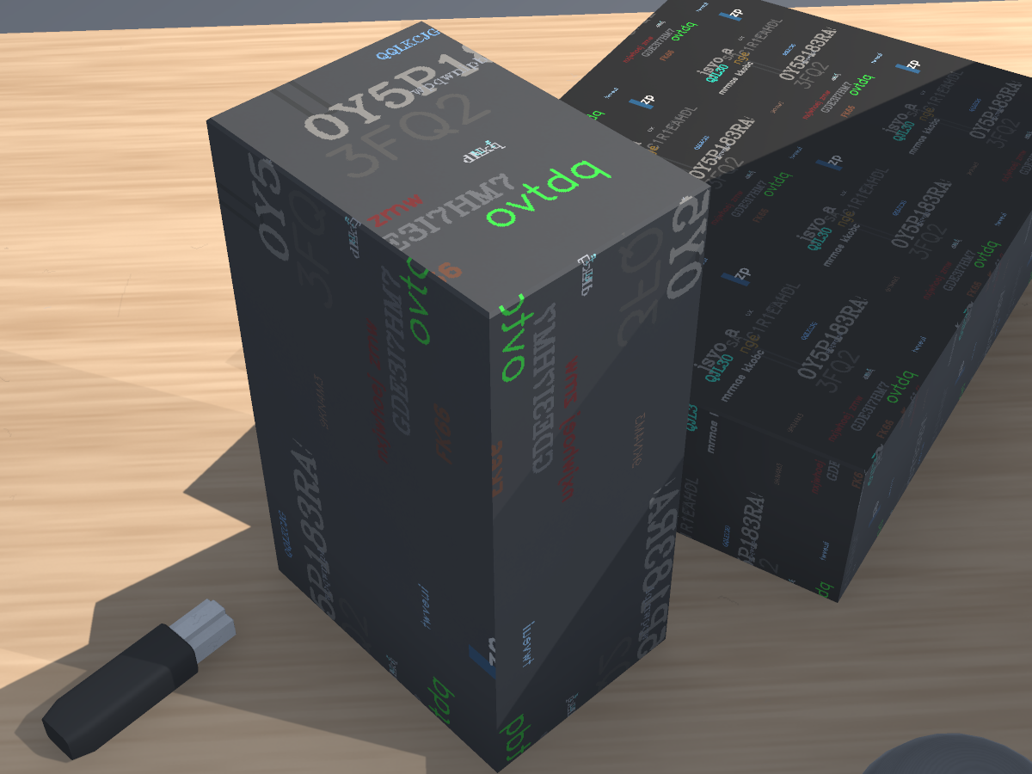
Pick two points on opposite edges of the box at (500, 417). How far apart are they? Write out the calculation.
Real size ≈ 18.8 cm
Edge pixels: (438, 30), (551, 729)
Size in pixels = √((551 - 438)² + (729 - 30)²) = 708 px
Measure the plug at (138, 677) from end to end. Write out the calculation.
Real size ≈ 5.8 cm
Edge pixels: (53, 742), (225, 613)
Size in pixels = √((225 - 53)² + (742 - 613)²) = 215 px
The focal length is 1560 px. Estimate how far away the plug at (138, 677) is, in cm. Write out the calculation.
Depth = focal length · real size / size in pixels = 1560 · 5.8 / 215 = 42.1 cm
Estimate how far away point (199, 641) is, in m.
0.439
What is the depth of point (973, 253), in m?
0.492
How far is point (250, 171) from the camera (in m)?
0.357
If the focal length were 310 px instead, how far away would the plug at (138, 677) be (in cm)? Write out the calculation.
Depth = focal length · real size / size in pixels = 310 · 5.8 / 215 = 8.4 cm
